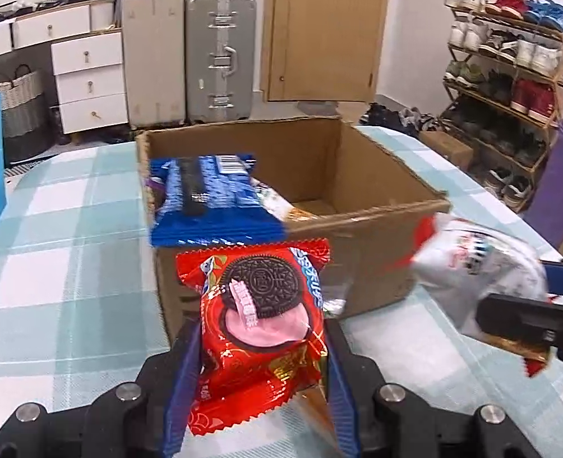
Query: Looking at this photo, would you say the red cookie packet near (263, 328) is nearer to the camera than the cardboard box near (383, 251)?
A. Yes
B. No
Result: A.
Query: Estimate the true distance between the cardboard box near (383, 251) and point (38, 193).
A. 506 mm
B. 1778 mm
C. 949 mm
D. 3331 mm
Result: A.
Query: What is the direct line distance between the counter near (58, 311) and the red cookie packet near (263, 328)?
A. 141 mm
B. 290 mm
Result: B.
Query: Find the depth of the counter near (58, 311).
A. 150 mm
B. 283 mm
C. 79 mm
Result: B.
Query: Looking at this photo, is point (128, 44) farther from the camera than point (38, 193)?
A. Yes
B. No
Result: A.
